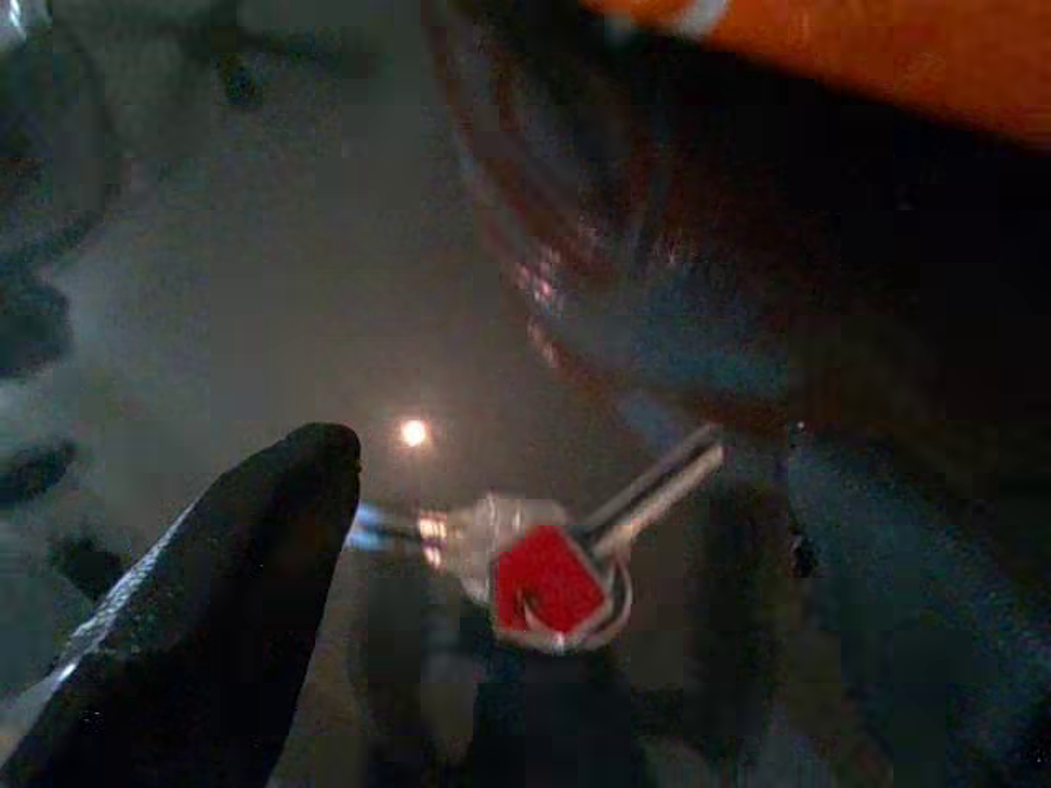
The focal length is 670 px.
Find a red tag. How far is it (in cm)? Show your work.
Position in the image: (546, 575)
Edge pixels: (493, 577), (601, 583)
Span in pixels = sqrt((601 - 493)**2 + (583 - 577)**2) = 108 px
True span ~ 1.9 cm
Distance = focal length * true span / span in pixels = 670 * 1.9 / 108 = 11.8 cm
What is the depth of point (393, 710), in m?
0.125
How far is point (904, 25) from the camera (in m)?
0.109
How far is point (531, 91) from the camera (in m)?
0.181
